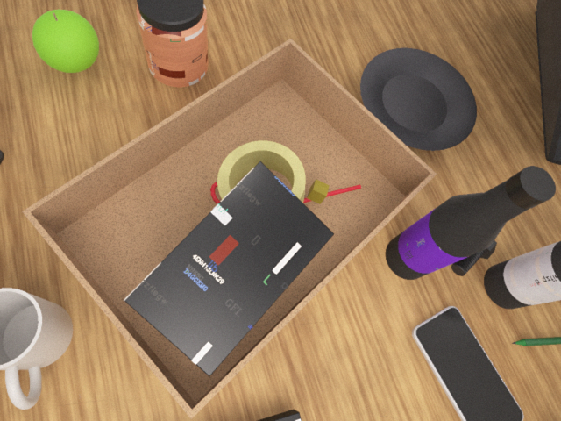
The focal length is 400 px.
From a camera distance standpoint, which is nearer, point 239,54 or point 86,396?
point 86,396

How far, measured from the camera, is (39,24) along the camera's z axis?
49.0cm

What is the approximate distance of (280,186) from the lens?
37.5cm

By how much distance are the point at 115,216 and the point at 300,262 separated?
0.247 meters

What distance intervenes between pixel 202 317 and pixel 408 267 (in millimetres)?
257

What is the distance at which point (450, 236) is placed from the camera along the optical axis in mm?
385

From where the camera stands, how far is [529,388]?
0.486 meters

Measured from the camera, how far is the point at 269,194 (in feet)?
1.223

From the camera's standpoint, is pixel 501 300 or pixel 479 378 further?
pixel 501 300

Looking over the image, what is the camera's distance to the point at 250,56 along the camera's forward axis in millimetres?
604

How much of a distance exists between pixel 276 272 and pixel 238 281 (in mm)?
36

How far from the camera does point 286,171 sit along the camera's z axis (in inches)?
19.61

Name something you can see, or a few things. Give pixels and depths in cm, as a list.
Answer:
- plate (419, 98): 62.0 cm
- box (230, 268): 35.9 cm
- bottle (465, 224): 37.0 cm
- block (318, 191): 50.8 cm

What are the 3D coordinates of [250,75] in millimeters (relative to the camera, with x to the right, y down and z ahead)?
(-39, -174, 516)

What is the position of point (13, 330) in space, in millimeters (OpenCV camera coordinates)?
(-282, 126, 421)

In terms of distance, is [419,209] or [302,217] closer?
[302,217]

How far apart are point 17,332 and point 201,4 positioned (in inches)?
16.53

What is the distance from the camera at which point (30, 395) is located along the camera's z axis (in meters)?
0.375
